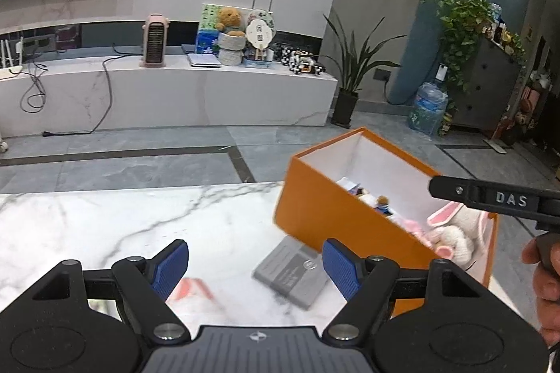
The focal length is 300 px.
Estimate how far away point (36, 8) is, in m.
1.012
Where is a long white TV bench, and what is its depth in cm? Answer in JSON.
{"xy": [176, 95], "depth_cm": 135.6}
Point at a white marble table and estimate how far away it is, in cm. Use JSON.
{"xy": [56, 227], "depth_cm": 34.6}
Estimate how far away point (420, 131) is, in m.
2.081
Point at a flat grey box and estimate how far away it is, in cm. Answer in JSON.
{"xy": [292, 277], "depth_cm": 34.8}
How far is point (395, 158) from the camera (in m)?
0.484
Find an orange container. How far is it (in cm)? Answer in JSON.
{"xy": [320, 211], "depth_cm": 37.1}
